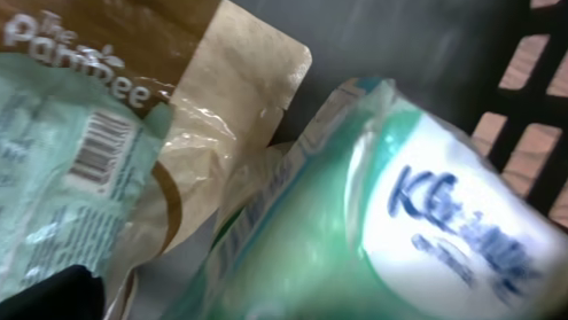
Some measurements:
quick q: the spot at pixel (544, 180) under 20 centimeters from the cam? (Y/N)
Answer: Y
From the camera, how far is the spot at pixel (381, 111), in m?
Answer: 0.054 meters
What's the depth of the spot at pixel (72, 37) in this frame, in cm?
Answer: 13.3 centimeters
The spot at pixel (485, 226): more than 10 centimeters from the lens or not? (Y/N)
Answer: N
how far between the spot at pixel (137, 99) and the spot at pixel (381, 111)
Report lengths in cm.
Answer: 11.5 centimeters
